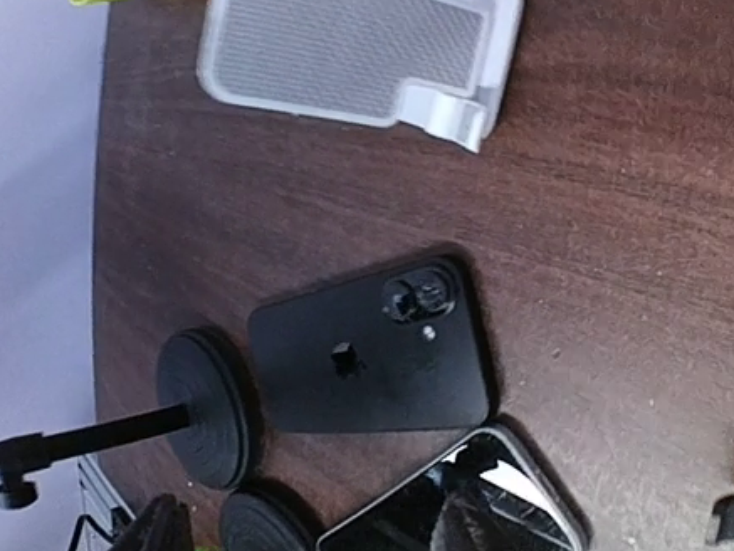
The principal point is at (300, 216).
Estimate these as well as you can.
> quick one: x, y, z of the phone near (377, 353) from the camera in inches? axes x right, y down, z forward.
(1.3, 2.4, 9.8)
